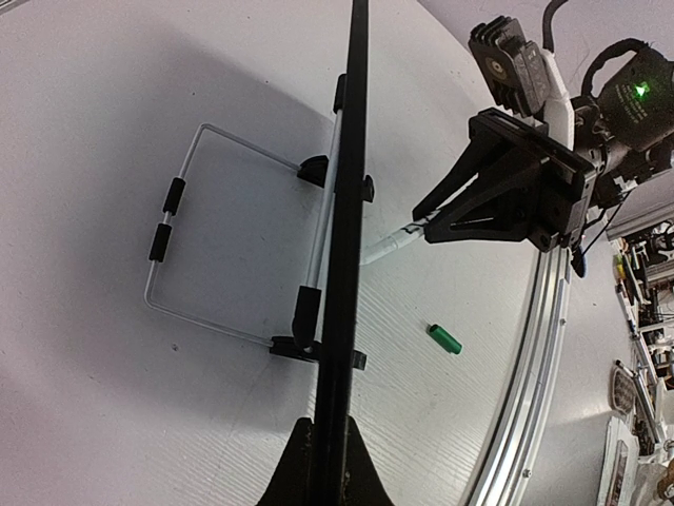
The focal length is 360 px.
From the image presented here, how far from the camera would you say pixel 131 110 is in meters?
0.255

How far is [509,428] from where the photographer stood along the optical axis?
34.9 cm

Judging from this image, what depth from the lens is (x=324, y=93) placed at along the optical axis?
373mm

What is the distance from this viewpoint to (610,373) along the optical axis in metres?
0.549

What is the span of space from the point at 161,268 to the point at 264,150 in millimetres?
140

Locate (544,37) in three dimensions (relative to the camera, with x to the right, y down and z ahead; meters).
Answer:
(0.116, -0.112, 0.145)

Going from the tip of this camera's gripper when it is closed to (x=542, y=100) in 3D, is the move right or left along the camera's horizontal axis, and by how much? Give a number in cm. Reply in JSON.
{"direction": "right", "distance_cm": 12.1}

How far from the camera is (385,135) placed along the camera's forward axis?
40.1 centimetres

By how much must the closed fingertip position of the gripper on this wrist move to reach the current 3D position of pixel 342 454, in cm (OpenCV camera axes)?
(0.2, -1.3, -3.5)

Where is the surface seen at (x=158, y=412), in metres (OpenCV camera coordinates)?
(-0.113, 0.110, 0.203)

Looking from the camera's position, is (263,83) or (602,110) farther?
(263,83)

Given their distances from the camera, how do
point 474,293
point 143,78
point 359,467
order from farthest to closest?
point 474,293 > point 143,78 > point 359,467

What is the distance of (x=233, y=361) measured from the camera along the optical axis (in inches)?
9.48

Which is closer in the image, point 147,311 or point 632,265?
point 147,311

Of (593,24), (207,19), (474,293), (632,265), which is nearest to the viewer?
(207,19)

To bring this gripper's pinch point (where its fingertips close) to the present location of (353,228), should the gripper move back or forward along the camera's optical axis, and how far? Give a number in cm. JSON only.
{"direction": "back", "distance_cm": 2.6}

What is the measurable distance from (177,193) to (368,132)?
226 millimetres

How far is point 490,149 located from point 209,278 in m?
0.213

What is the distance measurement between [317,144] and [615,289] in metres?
0.819

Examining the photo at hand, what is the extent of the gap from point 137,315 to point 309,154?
0.210 meters

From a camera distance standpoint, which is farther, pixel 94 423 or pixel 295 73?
pixel 295 73

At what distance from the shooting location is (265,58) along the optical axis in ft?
1.142

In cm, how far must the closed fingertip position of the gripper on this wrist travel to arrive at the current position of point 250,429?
16.7

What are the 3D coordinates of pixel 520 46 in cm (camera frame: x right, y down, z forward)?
(9.6, -9.9, 14.2)

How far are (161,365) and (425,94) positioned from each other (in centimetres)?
47.9

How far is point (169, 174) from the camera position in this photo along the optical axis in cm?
25.8

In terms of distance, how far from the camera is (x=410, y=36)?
0.531m
